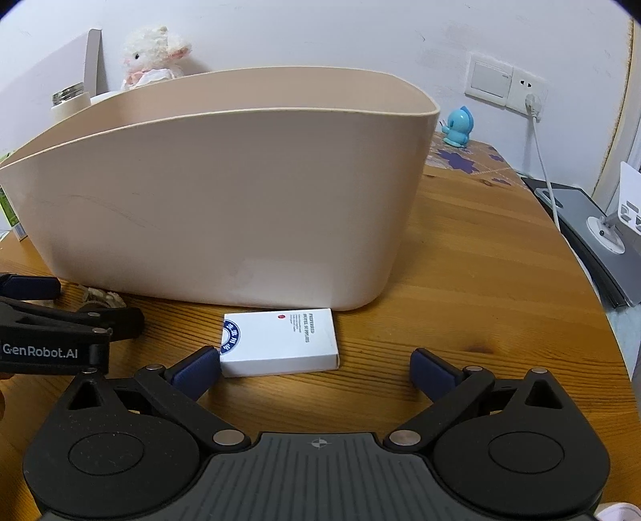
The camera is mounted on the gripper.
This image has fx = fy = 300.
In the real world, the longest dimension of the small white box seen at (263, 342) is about 0.058 m.
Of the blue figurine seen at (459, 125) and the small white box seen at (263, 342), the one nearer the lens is the small white box.
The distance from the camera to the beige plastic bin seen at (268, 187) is 0.105 m.
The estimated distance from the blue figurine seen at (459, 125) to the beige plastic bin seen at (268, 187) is 0.437 m.
